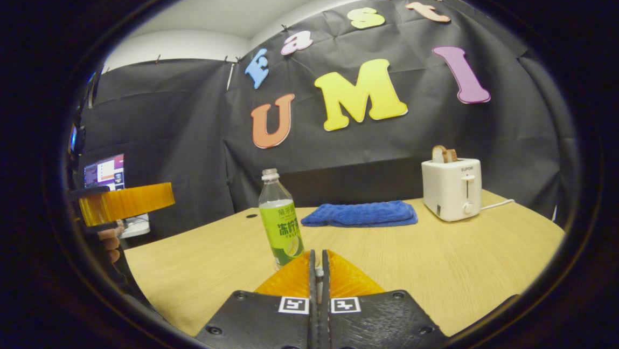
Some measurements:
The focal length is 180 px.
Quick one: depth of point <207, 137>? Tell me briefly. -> Looks like 1051 millimetres.
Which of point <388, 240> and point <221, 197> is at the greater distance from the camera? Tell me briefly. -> The farther one is point <221, 197>.
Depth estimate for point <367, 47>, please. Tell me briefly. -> 573 millimetres from the camera.
